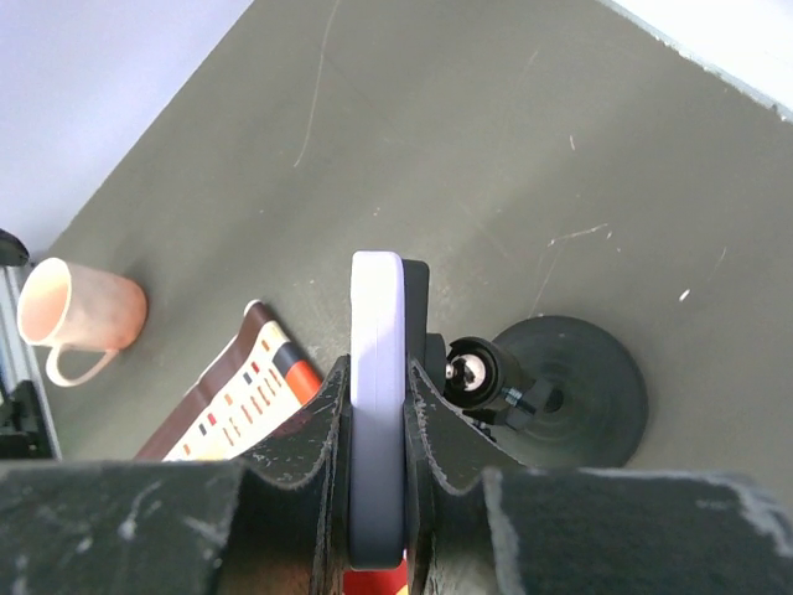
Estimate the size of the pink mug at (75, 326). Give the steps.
Actual span ≈ 11.6 cm
Opposite edges: (57, 383), (95, 270)
Span in pixels = √((95 − 57)² + (383 − 270)²) = 119 px
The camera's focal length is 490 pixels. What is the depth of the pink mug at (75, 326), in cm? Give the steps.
Distance from the camera = focal length × actual span ÷ span in pixels = 490 × 11.6 ÷ 119 = 47.8 cm
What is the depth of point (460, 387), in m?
0.239
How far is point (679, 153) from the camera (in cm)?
32.4
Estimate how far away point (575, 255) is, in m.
0.342
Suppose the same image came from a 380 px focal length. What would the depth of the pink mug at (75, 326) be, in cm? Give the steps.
Distance from the camera = focal length × actual span ÷ span in pixels = 380 × 11.6 ÷ 119 = 37.0 cm
